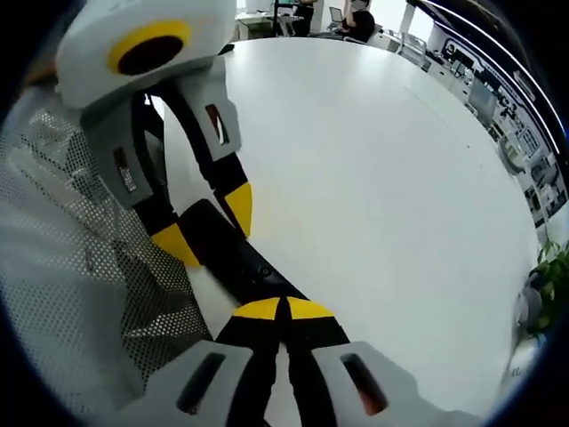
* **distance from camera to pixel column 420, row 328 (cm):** 12
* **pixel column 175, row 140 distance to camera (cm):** 21
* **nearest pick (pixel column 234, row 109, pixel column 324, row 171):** pixel column 234, row 109
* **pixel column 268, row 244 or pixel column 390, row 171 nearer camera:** pixel column 268, row 244
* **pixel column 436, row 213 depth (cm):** 18
